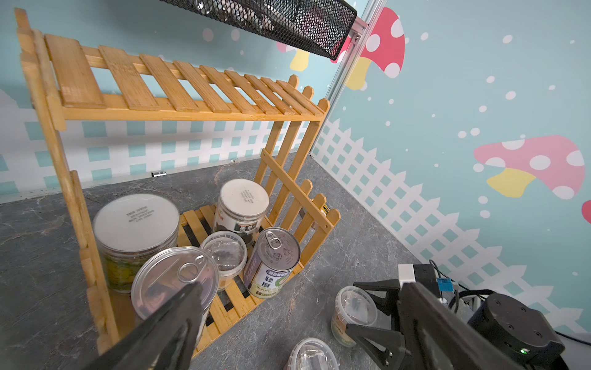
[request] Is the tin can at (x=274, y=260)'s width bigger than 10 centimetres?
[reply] Nope
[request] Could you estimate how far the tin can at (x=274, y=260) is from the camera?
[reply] 12.2 inches
